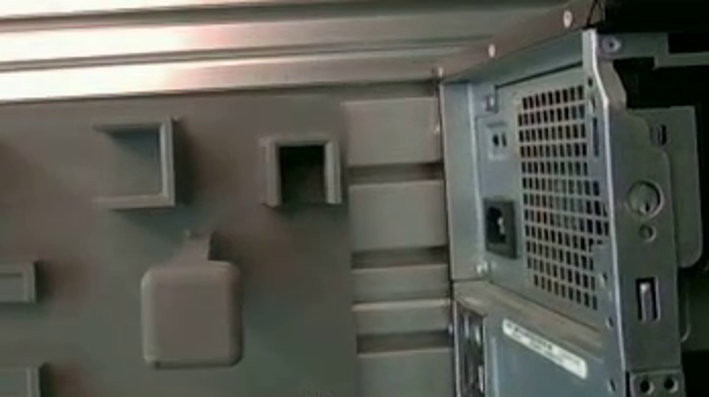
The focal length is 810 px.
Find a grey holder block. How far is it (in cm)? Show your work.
Position in the image: (298, 161)
Endpoints: (264, 172), (341, 168)
Size in the image = √((341 − 264)² + (172 − 168)²) = 77 px
Real size ≈ 3.2 cm
Distance = focal length × real size ÷ size in the image = 810 × 3.2 ÷ 77 = 33.7 cm
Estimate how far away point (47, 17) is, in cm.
38.2
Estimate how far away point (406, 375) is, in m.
0.380
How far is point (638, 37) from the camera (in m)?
0.217
